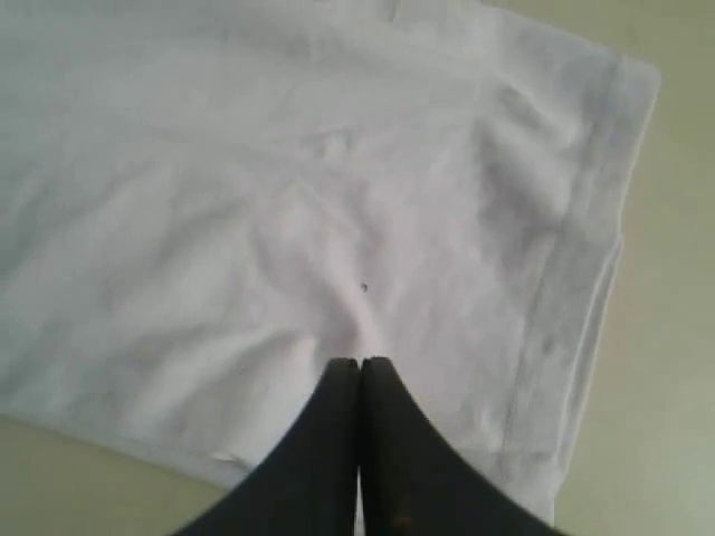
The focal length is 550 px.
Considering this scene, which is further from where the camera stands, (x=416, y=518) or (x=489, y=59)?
(x=489, y=59)

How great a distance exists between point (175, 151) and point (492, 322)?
0.485ft

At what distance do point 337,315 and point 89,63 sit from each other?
14.4 centimetres

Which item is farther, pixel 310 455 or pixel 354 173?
pixel 354 173

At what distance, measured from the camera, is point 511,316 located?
9.11 inches

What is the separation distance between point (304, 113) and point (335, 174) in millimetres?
30

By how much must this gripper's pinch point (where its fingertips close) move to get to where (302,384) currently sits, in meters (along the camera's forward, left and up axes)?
(0.097, 0.023, -0.020)

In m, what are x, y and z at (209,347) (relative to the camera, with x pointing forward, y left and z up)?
(0.215, 0.057, -0.039)

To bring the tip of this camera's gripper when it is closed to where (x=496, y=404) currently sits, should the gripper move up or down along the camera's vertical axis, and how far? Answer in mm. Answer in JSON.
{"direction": "down", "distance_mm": 30}

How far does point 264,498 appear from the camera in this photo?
0.223ft

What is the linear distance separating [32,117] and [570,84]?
229mm

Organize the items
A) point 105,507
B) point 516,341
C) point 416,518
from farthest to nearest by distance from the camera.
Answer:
point 516,341 → point 105,507 → point 416,518

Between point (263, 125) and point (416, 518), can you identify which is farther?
point (263, 125)

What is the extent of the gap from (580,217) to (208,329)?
0.17 meters

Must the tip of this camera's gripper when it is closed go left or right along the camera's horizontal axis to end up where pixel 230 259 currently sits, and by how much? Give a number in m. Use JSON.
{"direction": "left", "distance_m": 0.052}

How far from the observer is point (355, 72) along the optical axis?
0.24 meters

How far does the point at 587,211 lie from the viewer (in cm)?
24.3

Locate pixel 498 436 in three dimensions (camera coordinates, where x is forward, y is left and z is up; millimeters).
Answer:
(223, -58, -76)

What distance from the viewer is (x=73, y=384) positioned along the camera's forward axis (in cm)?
20.6

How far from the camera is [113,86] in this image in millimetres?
226

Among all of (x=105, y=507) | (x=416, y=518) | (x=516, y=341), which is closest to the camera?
(x=416, y=518)

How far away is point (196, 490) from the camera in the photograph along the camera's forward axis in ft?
0.68

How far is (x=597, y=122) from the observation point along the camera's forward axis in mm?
251

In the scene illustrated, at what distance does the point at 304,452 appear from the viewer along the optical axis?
0.261 feet

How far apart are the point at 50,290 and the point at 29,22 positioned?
110 mm

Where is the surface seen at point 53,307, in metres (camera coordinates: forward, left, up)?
(0.210, 0.114, -0.023)

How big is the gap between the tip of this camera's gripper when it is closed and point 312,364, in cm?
10.1
